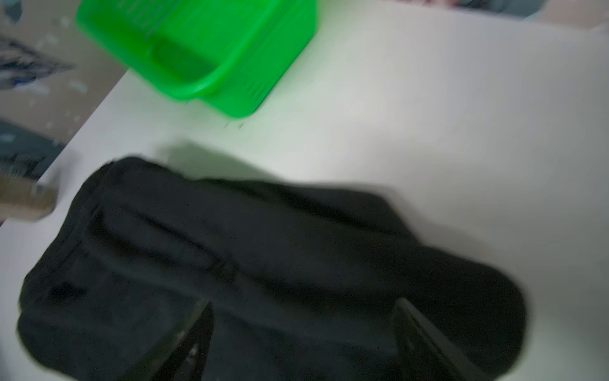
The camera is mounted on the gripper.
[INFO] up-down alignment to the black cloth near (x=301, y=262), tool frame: Down 4.4 centimetres.
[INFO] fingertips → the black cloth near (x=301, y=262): 8.2 centimetres.
